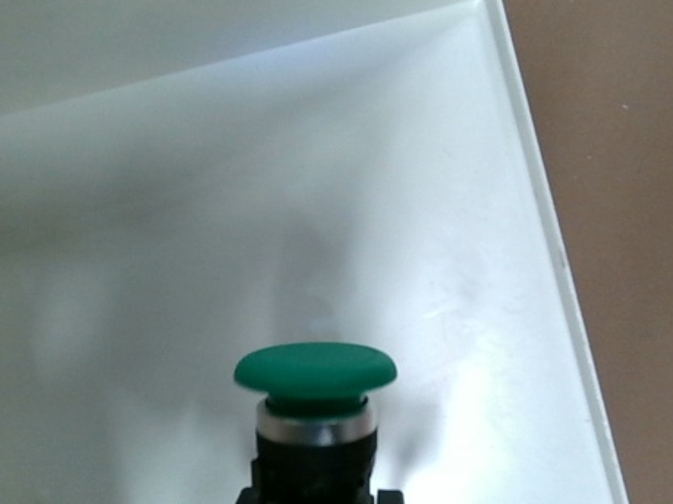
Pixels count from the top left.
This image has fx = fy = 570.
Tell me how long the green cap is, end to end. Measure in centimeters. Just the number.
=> 4.0
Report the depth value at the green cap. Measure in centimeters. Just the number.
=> 13.6
